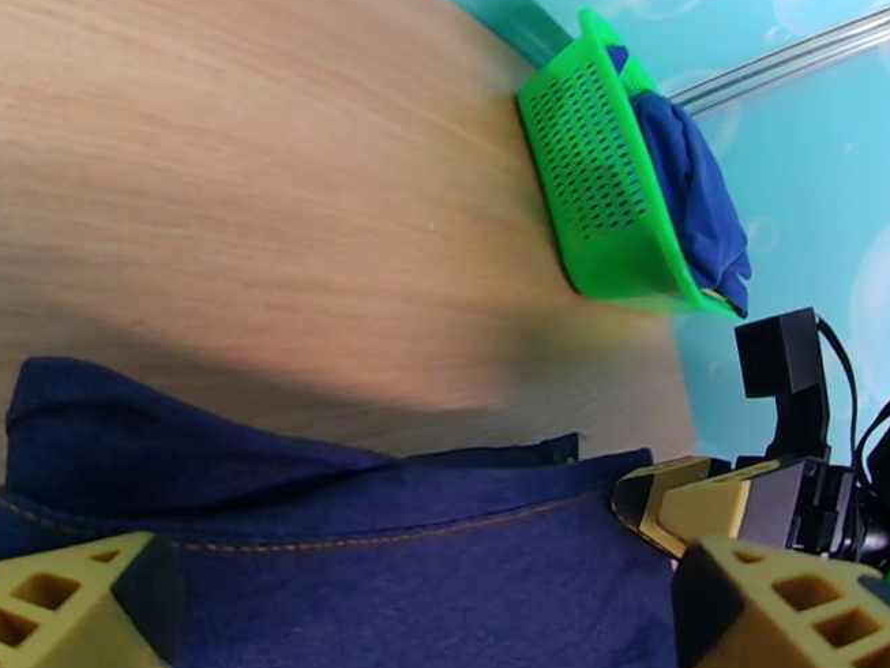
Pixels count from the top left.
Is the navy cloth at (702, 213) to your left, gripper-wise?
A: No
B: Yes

A

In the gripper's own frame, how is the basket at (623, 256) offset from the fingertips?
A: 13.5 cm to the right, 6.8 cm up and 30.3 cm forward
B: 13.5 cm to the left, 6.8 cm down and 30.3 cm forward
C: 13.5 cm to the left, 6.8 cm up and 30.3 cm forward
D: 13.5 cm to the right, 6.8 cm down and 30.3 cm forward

D

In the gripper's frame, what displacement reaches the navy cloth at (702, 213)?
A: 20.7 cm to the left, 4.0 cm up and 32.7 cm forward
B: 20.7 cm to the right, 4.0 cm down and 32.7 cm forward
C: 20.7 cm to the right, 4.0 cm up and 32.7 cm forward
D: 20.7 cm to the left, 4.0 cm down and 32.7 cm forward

B

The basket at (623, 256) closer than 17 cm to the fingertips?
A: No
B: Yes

A

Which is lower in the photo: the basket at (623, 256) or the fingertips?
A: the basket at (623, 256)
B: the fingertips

B

